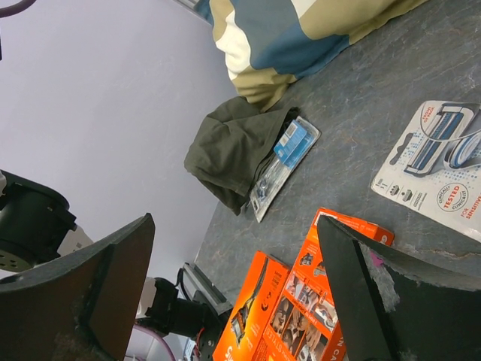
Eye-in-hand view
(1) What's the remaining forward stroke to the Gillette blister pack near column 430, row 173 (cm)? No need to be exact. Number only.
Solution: 9
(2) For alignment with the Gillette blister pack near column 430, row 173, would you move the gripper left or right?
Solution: right
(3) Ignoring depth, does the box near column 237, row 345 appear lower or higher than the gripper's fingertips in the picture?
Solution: lower
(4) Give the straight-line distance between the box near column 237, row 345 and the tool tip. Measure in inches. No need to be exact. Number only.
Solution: 13
